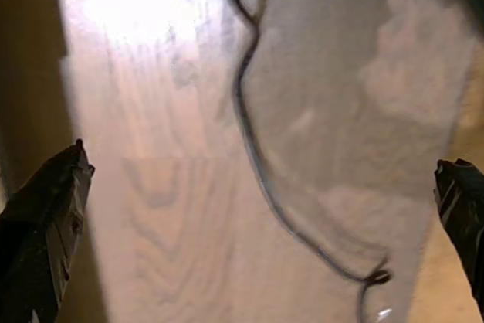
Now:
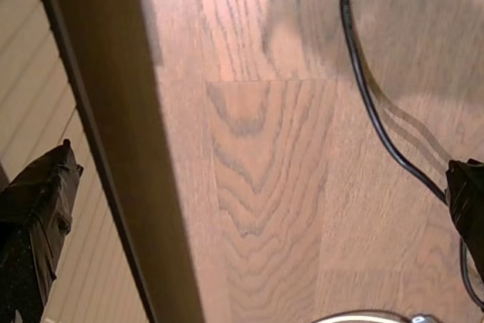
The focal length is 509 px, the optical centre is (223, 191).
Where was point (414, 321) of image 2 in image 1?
out of view
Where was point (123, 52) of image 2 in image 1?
[47, 129]
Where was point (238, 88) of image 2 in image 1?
[152, 164]
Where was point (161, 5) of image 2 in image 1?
[82, 91]
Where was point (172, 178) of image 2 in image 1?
[91, 246]
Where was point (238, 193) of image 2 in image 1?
[154, 262]
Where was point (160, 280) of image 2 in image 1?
out of view
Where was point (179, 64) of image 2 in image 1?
[98, 142]
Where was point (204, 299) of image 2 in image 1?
out of view
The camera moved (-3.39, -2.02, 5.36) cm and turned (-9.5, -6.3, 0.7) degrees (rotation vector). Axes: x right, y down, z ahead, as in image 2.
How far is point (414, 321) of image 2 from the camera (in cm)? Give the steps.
Match in image 1: out of view, so can't triangulate
Estimated depth: about 74.3 cm
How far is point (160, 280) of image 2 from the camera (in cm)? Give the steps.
Match in image 1: out of view, so can't triangulate
Estimated depth: about 72.0 cm
